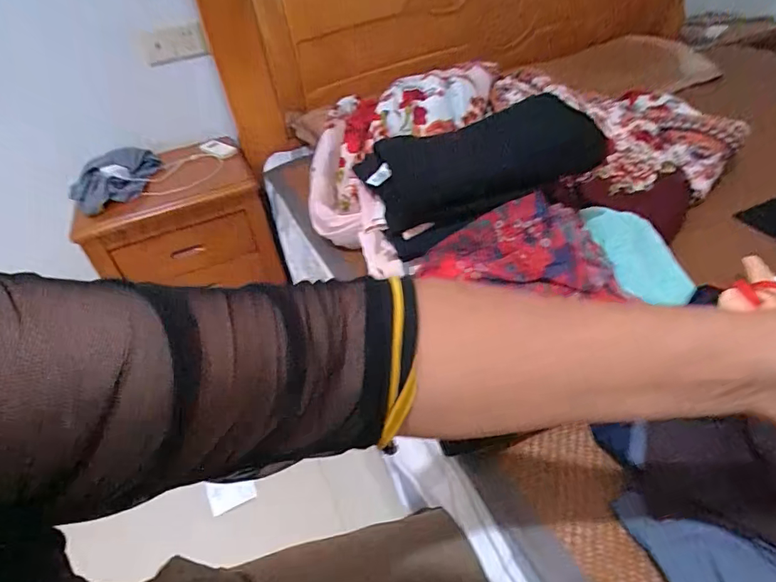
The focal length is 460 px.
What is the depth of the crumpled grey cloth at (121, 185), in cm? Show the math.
Edges: (70, 198), (159, 157)
Actual size ≈ 30.5 cm
Size in pixels = √((159 − 70)² + (198 − 157)²) = 98 px
Distance = focal length × actual size ÷ size in pixels = 460 × 30.5 ÷ 98 = 143.2 cm
